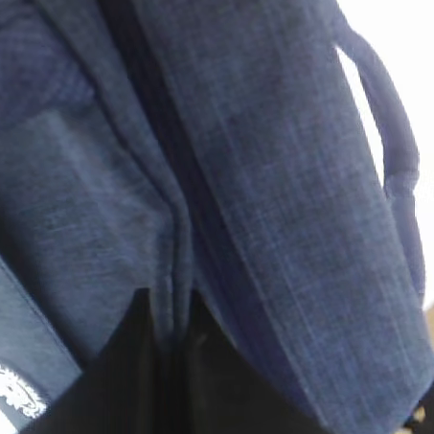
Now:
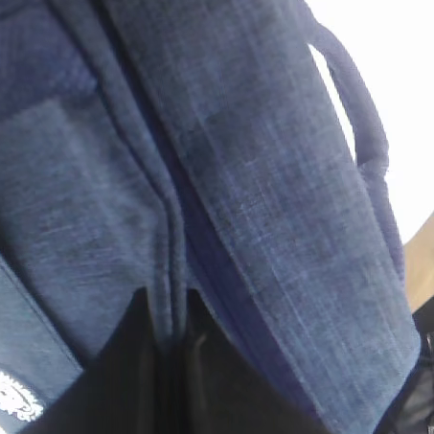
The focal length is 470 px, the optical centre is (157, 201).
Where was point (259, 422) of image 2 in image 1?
on the gripper
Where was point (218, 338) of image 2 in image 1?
on the gripper
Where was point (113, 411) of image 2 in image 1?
on the gripper
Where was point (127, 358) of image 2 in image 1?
on the gripper
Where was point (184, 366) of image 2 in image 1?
on the gripper
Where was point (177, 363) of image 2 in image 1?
on the gripper
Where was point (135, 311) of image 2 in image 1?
on the gripper
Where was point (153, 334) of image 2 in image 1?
on the gripper
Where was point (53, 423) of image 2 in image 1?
on the gripper
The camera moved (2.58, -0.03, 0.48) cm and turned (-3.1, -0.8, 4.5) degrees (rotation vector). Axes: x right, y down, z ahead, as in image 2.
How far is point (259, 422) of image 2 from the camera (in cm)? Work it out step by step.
Match in image 1: it moves with the camera, so can't triangulate
Depth by eye ≈ 6.6 cm
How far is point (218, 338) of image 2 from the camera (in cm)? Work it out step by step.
Match in image 1: it moves with the camera, so can't triangulate
Depth by eye ≈ 9.3 cm
